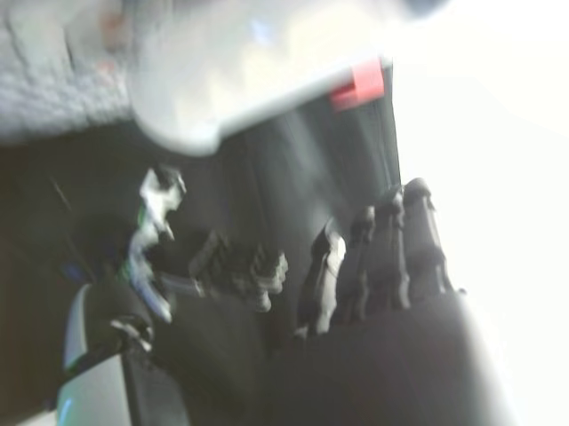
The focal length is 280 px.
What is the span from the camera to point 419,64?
383mm

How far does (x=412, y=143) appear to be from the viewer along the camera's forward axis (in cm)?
45.2

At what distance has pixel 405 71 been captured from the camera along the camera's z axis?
397 millimetres

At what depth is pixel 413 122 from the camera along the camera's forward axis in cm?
43.3

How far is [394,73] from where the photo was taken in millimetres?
406
